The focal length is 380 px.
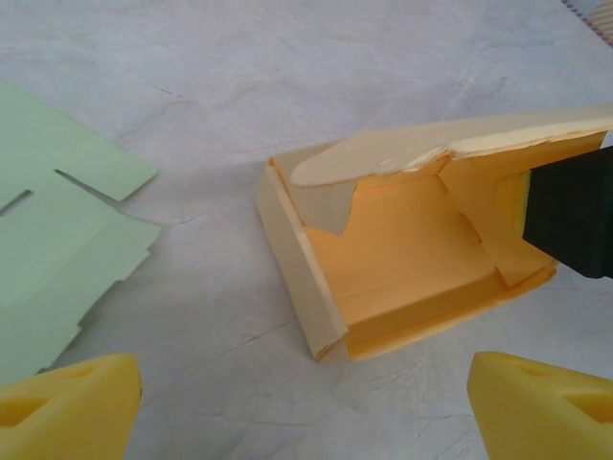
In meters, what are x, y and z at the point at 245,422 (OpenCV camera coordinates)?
(-0.026, 0.090, 0.176)

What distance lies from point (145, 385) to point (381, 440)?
11.7cm

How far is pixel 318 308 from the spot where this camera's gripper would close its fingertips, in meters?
0.084

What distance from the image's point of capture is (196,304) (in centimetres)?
20.0

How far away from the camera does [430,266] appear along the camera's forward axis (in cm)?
24.5

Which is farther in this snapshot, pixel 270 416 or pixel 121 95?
pixel 121 95

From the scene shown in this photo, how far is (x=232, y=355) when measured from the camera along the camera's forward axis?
0.190 meters

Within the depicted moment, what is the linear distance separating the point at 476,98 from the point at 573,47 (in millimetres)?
239

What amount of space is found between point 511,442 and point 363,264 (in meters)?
0.160

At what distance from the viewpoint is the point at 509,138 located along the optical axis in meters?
0.101

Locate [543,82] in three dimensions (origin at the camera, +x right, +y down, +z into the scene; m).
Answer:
(0.271, -0.166, 0.416)

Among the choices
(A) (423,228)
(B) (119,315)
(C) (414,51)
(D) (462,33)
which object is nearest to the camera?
(B) (119,315)

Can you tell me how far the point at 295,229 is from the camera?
0.188 meters

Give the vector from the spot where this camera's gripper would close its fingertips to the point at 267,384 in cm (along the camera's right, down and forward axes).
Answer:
(-1.7, 4.1, 9.4)

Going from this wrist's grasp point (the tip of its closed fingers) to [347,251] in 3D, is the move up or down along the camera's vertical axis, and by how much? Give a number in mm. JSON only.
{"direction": "up", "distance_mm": 22}

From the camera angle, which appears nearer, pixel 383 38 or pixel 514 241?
pixel 514 241

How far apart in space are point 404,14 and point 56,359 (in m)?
0.459

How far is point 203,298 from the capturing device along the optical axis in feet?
0.663

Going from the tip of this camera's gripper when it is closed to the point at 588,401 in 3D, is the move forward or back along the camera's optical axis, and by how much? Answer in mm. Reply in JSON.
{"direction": "back", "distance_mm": 22}

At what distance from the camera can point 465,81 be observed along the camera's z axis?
0.378 m

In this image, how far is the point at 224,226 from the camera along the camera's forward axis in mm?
228

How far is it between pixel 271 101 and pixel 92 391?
0.261 m

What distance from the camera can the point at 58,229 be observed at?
203 millimetres

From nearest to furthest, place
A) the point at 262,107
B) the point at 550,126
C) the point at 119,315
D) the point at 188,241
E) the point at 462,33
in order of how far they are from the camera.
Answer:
the point at 550,126, the point at 119,315, the point at 188,241, the point at 262,107, the point at 462,33

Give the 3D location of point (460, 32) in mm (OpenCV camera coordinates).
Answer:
(185, -232, 434)

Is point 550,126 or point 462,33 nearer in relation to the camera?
point 550,126

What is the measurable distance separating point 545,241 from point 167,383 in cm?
19.4
